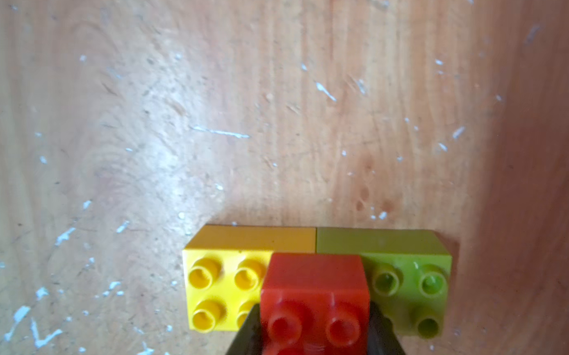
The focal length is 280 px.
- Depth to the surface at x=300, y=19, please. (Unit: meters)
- 0.096m
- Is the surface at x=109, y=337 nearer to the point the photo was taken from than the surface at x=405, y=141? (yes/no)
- No
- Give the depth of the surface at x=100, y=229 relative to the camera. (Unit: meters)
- 0.130m
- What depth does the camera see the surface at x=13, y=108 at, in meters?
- 0.121m
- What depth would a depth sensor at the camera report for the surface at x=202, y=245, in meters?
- 0.107m
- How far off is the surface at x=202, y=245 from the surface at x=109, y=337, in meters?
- 0.079m
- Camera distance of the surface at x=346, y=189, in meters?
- 0.110m
